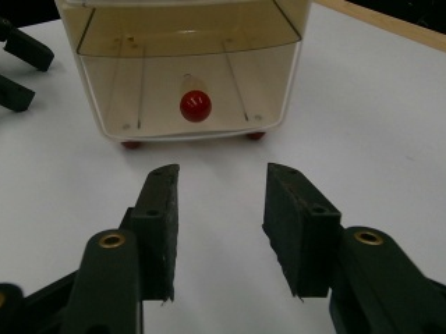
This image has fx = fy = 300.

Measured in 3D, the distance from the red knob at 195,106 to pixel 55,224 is 109 mm.
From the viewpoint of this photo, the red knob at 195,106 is 172 mm away.
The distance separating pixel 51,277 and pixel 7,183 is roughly 83 mm.
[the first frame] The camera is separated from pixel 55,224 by 172 mm.
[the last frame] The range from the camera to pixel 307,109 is 258 mm.
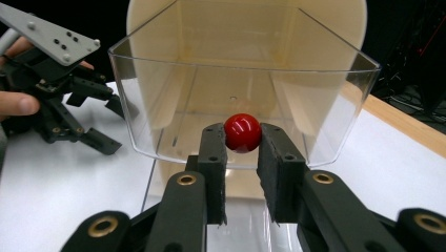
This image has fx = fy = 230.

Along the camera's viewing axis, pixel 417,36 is 1539 mm out.
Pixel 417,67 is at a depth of 1653 mm.
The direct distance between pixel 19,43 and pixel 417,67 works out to 2185 mm.
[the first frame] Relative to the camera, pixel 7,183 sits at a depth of 191 mm.
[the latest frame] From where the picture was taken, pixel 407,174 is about 282 mm away.
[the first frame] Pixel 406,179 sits 208 mm from the camera.
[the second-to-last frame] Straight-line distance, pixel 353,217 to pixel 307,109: 107 mm.
